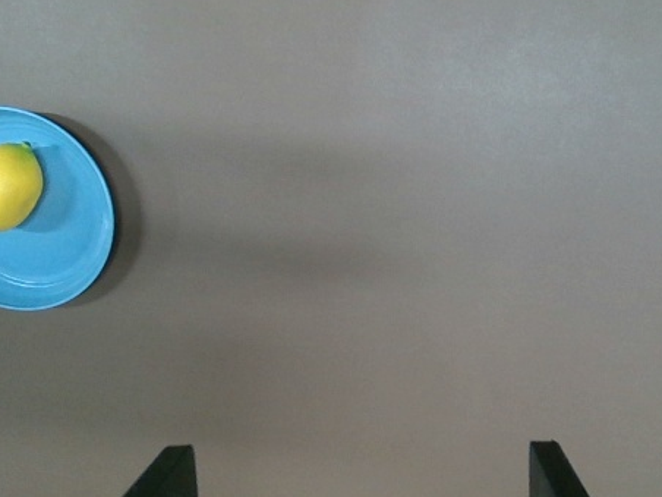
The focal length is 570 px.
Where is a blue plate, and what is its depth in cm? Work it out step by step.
Pixel: (38, 264)
Endpoints: (21, 110), (21, 310)
Span in the image = 310 - 110 = 200 px
Real span ≈ 19.5 cm
Depth = focal length · real span / span in the image = 570 · 19.5 / 200 = 55.6 cm
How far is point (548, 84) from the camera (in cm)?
52.0
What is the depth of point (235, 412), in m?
0.604
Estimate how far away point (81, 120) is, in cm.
54.4
